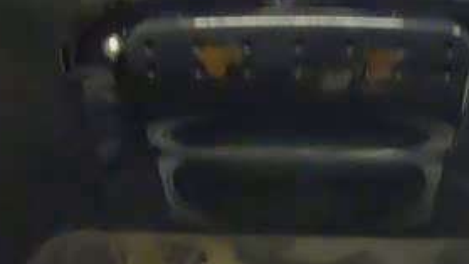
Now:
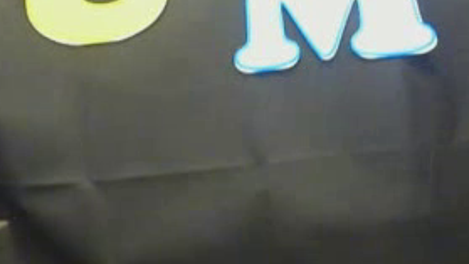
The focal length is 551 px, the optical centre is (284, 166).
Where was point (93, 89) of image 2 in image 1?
out of view
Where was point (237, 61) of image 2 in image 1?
out of view
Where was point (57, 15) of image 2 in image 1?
out of view
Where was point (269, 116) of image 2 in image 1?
out of view
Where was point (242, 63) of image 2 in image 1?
out of view
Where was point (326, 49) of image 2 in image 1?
out of view
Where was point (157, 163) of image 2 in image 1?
out of view
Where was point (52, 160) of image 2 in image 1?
out of view
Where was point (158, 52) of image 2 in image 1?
out of view
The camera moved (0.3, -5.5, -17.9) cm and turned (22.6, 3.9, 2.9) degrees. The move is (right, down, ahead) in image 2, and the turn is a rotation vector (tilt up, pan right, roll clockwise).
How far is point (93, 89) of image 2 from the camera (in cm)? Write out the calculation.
Match in image 1: out of view, so can't triangulate
Depth by eye ≈ 95.7 cm
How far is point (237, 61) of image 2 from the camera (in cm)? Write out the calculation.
Match in image 1: out of view, so can't triangulate
Depth by eye ≈ 95.6 cm
